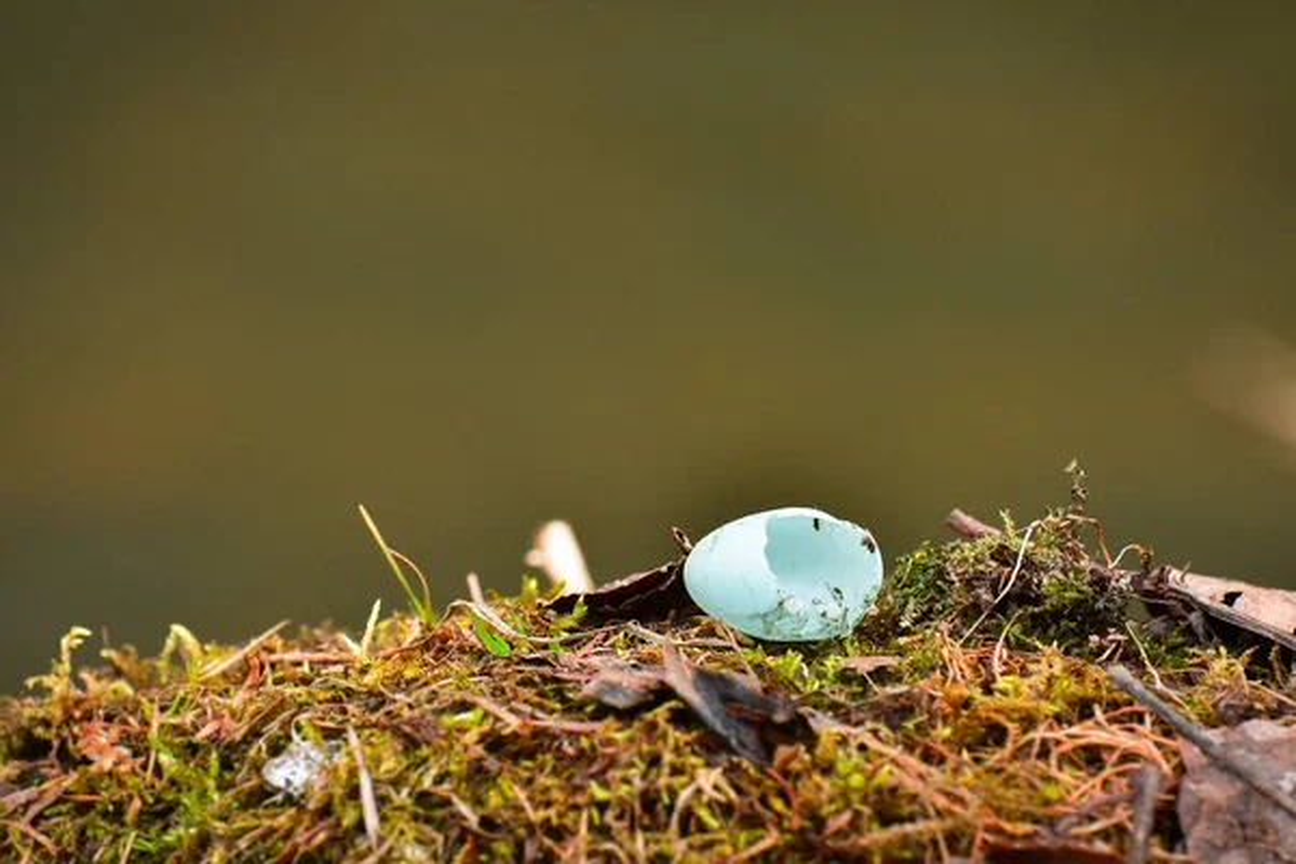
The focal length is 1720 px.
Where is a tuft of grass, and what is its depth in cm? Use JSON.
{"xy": [400, 575], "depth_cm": 27.6}
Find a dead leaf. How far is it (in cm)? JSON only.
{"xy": [703, 698], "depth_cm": 22.7}
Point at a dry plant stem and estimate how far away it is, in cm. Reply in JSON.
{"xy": [366, 789], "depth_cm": 22.4}
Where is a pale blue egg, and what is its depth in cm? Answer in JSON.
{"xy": [787, 575], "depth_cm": 26.5}
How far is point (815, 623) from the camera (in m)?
0.259
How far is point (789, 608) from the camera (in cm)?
25.7
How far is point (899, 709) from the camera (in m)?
0.234
